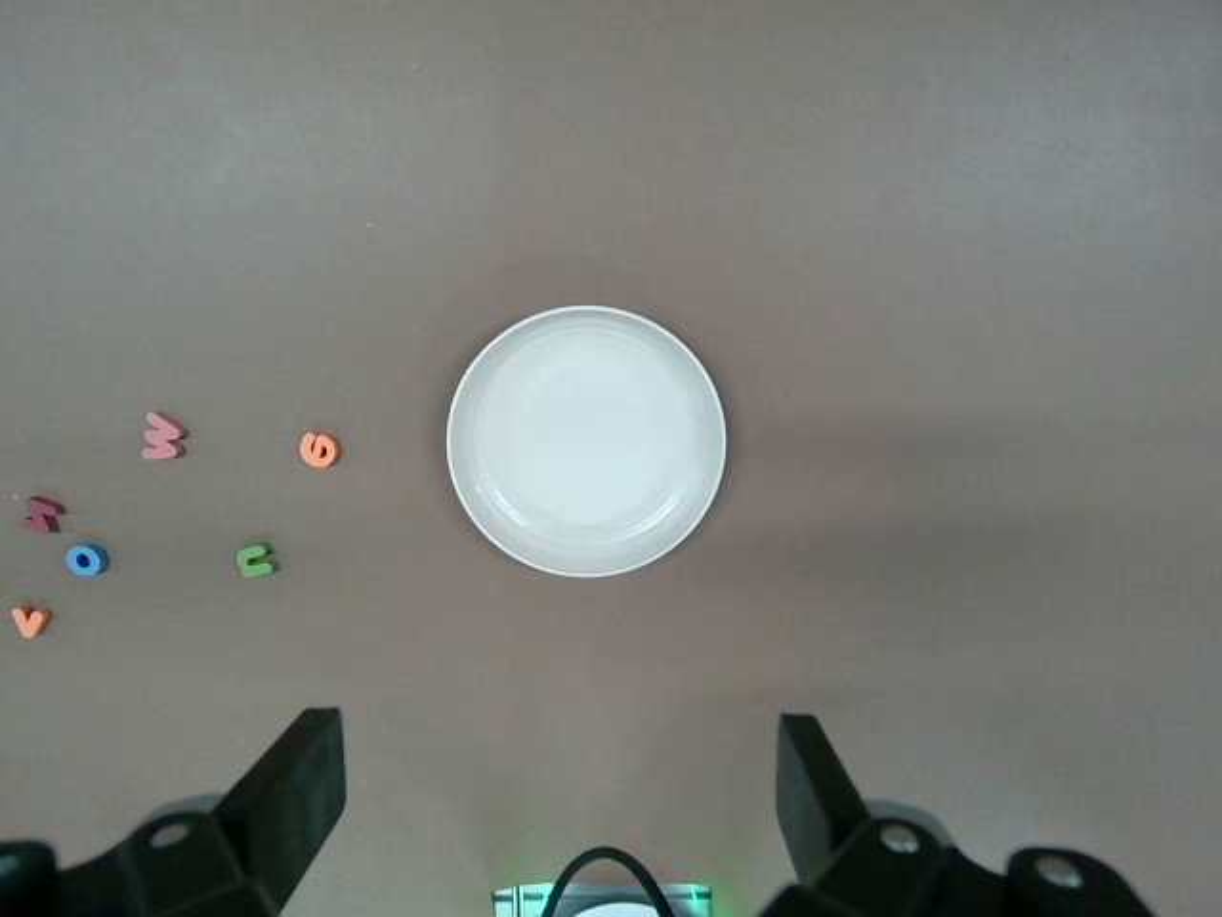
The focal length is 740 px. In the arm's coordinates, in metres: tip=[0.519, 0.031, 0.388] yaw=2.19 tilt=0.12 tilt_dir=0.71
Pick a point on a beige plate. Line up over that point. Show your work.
Beige plate: at (587, 438)
Going straight down, the gripper lands at: (589, 417)
Error right in the picture ≈ -0.002 m
Error up in the picture ≈ -0.016 m
Picture right, in the arm's axes = (cos(yaw), sin(yaw)) = (cos(2.19), sin(2.19)) = (-0.580, 0.814)
Picture up, in the arm's axes = (-sin(yaw), cos(yaw)) = (-0.814, -0.580)
Move = error right · picture right + error up · picture up = -0.002 · (-0.580, 0.814) + (-0.016) · (-0.814, -0.580) = (0.014, 0.008) m
Goal = tip + move = (0.519, 0.031) + (0.014, 0.008) = (0.533, 0.039) m
Length of the move = √(0.014² + 0.008²) = 0.016 m
Lined up to begin with (within 0.02 m)? 0.016 < 0.02, so yes
